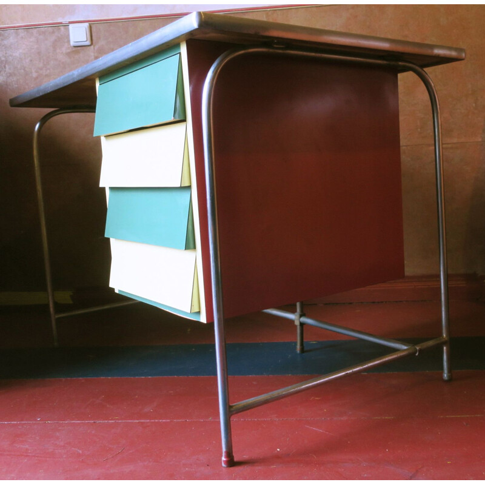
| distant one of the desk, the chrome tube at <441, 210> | the chrome tube |
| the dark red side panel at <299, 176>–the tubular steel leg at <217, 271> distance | 28 centimeters |
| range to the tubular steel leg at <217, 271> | 150 centimeters |
